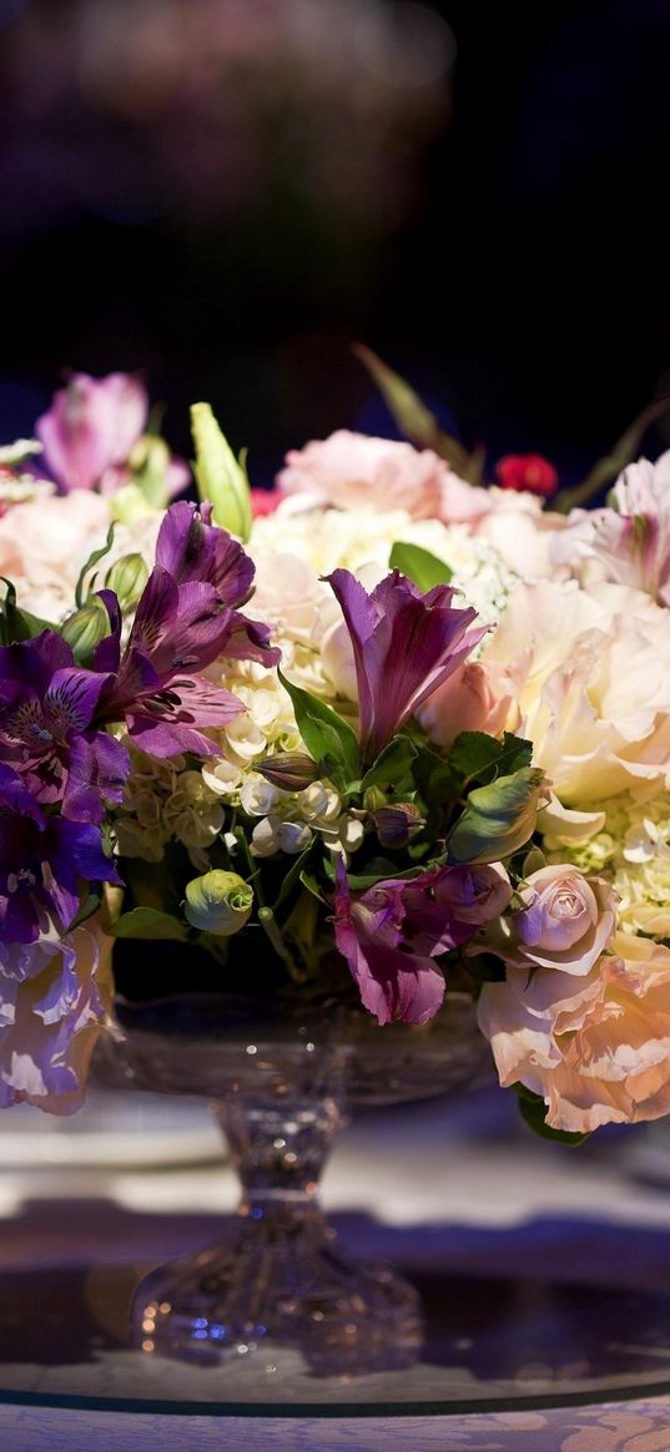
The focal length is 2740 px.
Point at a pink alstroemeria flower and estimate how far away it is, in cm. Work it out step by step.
Pixel: (399, 648)
Edge pixels: (373, 759), (408, 580)
Apparent size = √((408 - 373)² + (759 - 580)²) = 182 px
Real size ≈ 5.2 cm
Depth = focal length × real size / apparent size = 2740 × 5.2 / 182 = 78.3 cm
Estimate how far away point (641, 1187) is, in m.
1.18
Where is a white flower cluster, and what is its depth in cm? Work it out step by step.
Pixel: (322, 653)
Edge pixels: (252, 851), (386, 514)
Apparent size = √((386 - 252)² + (851 - 514)²) = 363 px
Real size ≈ 11.1 cm
Depth = focal length × real size / apparent size = 2740 × 11.1 / 363 = 83.8 cm
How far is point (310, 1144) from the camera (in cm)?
96.1
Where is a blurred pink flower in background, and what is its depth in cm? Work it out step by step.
Pixel: (367, 475)
Edge pixels: (287, 465), (468, 486)
Apparent size = √((468 - 287)² + (486 - 465)²) = 182 px
Real size ≈ 6.6 cm
Depth = focal length × real size / apparent size = 2740 × 6.6 / 182 = 99.4 cm
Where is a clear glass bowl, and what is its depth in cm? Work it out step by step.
Pixel: (282, 1170)
Edge pixels: (265, 1356), (297, 1005)
Apparent size = √((297 - 265)² + (1356 - 1005)²) = 352 px
Real size ≈ 12.2 cm
Depth = focal length × real size / apparent size = 2740 × 12.2 / 352 = 95.0 cm
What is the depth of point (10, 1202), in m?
1.12
